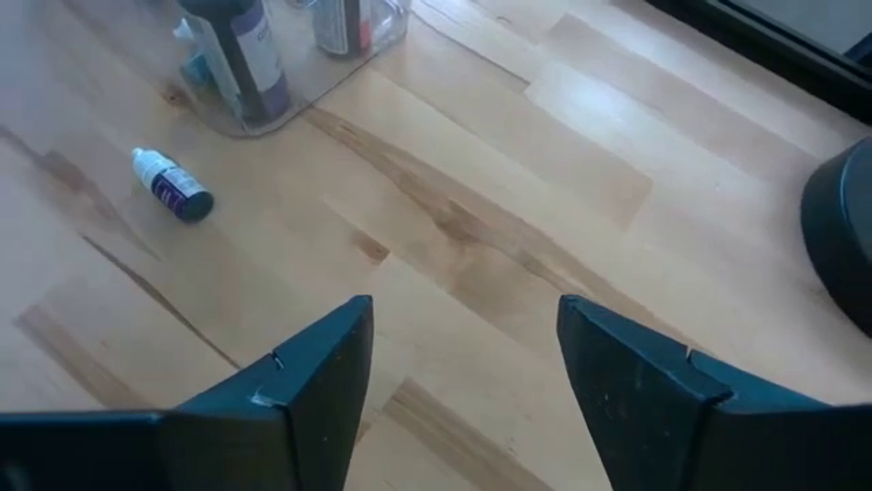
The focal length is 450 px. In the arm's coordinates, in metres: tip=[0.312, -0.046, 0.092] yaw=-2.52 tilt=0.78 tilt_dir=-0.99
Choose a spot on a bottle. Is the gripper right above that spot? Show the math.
Bottle: at (165, 177)
Spot straight below the gripper: (448, 378)
Offset right in the picture ≈ -0.138 m
Offset up in the picture ≈ 0.088 m
Picture right, in the arm's axes = (cos(yaw), sin(yaw)) = (cos(-2.52), sin(-2.52)) = (-0.813, -0.582)
Picture up, in the arm's axes = (-sin(yaw), cos(yaw)) = (0.582, -0.813)
Move = offset right × picture right + offset up × picture up = -0.138 × (-0.813, -0.582) + 0.088 × (0.582, -0.813) = (0.163, 0.009) m
Target = tip + move = (0.312, -0.046) + (0.163, 0.009) = (0.475, -0.037) m
Distance to move = √(0.163² + 0.009²) = 0.163 m
Lined up (within 0.02 m)? 0.163 ≥ 0.02, so no
